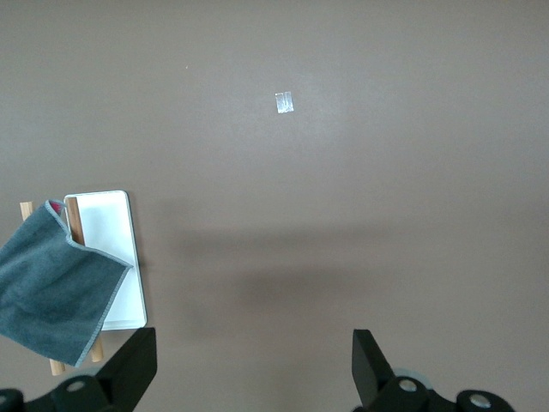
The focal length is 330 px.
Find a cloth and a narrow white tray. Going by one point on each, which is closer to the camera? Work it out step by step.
Cloth: at (60, 283), depth ~ 43.7 cm
Narrow white tray: at (105, 216), depth ~ 55.6 cm
Comparison: 43.7 < 55.6
Answer: cloth
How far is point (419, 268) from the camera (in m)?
0.550
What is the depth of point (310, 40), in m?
0.508
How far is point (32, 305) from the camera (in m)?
0.424
